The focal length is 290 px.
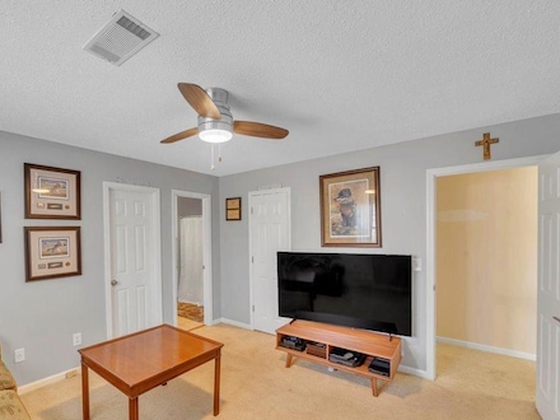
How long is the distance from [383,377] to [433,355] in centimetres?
67

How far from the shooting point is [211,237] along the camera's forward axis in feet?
14.4

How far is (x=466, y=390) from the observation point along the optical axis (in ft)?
8.89

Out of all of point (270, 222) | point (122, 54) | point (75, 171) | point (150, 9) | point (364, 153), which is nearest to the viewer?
point (150, 9)

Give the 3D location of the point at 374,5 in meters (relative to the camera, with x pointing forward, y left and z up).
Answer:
(1.26, -0.35, 0.79)

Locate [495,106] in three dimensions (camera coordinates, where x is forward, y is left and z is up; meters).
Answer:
(2.38, -1.52, 0.73)

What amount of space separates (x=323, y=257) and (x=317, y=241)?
36 centimetres

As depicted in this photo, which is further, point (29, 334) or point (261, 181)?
point (261, 181)

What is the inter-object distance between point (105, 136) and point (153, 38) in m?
1.65

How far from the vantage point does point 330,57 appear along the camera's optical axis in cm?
160

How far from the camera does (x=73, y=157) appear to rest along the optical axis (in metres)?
2.80

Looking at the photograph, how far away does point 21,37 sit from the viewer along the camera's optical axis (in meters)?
1.25

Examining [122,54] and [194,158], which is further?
[194,158]

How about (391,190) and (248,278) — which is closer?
(391,190)

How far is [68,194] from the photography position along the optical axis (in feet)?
8.95

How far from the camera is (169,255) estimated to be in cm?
376

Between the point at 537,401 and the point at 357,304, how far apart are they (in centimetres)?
145

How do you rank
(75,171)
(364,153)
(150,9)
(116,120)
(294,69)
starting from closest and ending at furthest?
(150,9)
(294,69)
(116,120)
(75,171)
(364,153)

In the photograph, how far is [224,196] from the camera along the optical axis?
4.53 metres

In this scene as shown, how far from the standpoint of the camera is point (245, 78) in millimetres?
1720

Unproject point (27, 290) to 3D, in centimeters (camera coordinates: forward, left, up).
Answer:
(238, 232, -74)

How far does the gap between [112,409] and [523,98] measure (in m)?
3.80

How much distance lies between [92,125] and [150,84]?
99 centimetres
